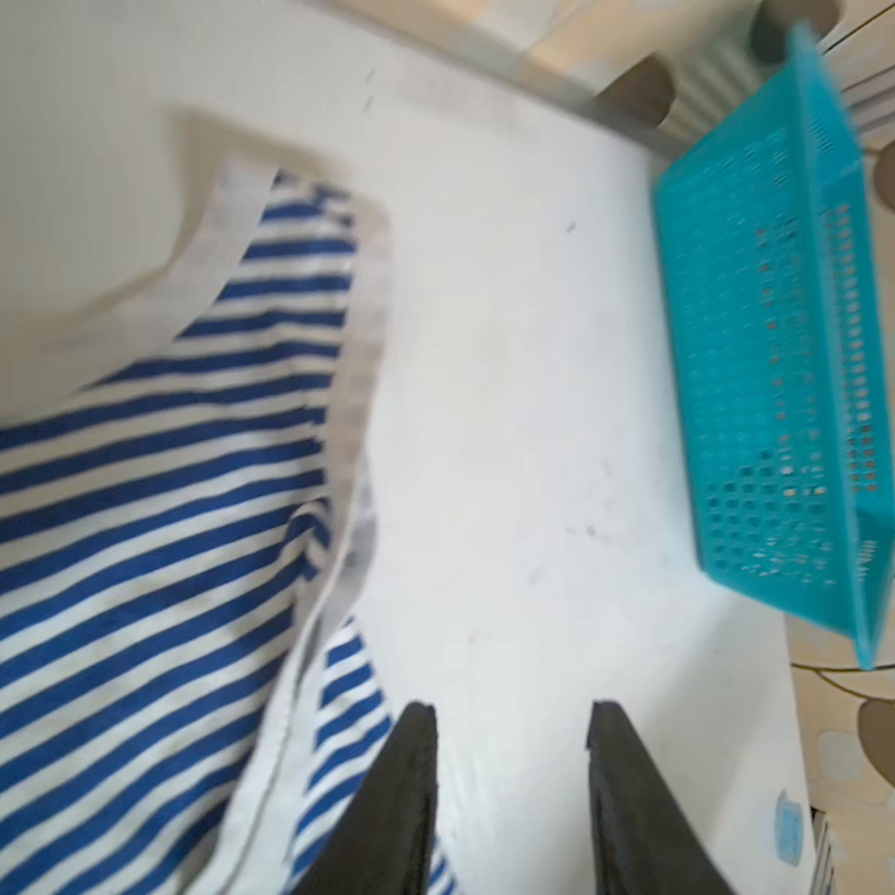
To center the blue basket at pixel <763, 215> on the gripper's axis, what sideways and vertical motion is required (mm)? Use signs: + is right and up. -> 144, 68
What horizontal-and-vertical displacement aligns the gripper with the cloth at pixel <77, 523> (mm)? Use signs: + is right and up. -> -99, 22
I'd like the distance from the camera to the cloth at pixel <77, 523>. Measure in mm. -> 113
How far in front of the tool tip does the blue basket sit along the gripper's axis, ignoring sideways offset (mm)? -> 252
